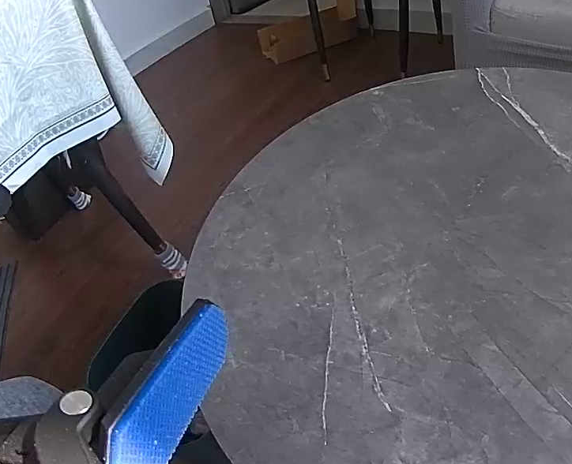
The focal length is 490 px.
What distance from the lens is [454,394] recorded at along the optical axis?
23.8cm

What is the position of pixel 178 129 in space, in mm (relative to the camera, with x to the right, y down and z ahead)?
(-385, -338, 1640)

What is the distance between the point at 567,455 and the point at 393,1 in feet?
6.29

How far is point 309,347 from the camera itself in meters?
0.29

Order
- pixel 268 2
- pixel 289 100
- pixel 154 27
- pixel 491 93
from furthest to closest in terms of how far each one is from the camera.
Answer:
pixel 268 2 → pixel 154 27 → pixel 289 100 → pixel 491 93

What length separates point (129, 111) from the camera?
790 millimetres

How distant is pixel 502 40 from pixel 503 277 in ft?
3.15

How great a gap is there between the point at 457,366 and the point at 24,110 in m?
0.71

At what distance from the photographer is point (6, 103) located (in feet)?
2.11

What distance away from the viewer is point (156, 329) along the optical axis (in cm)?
72.2

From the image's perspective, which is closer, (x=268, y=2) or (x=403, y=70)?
(x=403, y=70)

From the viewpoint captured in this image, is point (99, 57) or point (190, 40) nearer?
point (99, 57)

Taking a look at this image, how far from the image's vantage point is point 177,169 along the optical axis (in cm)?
145.4

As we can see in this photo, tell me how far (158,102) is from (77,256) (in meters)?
0.82

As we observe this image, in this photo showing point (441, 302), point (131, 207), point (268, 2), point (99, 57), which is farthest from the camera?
point (268, 2)

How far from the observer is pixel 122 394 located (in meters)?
0.09

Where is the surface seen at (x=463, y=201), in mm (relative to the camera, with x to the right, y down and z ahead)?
(130, -21, 339)

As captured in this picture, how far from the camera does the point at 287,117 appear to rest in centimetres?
152.0

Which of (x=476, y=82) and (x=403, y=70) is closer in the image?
(x=476, y=82)

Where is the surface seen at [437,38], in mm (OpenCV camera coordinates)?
(569, -752, 1706)

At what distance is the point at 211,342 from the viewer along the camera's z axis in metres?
0.12

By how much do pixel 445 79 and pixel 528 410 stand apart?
36.7 cm

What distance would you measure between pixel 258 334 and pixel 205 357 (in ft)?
0.63
